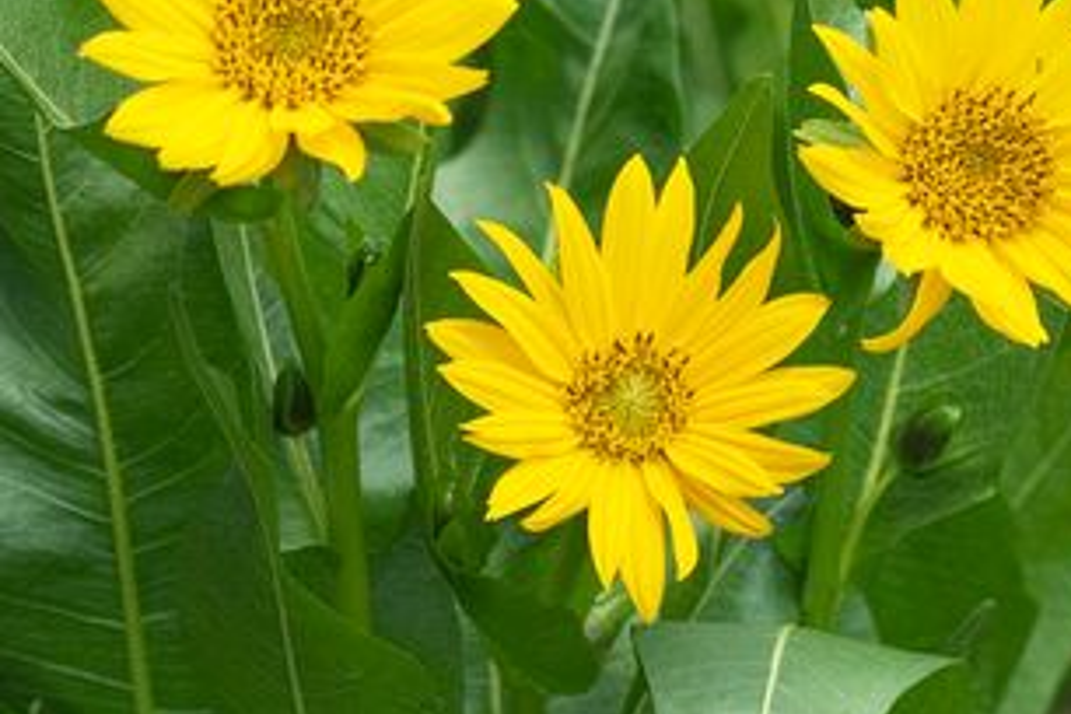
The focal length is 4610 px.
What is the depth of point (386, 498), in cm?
84.6
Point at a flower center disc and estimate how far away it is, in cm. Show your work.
Location: (288, 36)
Edges: (215, 33), (369, 40)
Apparent span = √((369 - 215)² + (40 - 33)²) = 154 px
Real span ≈ 2.5 cm
Depth = focal length × real span / apparent span = 4610 × 2.5 / 154 = 74.8 cm
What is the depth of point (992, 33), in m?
0.761
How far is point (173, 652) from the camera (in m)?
0.839
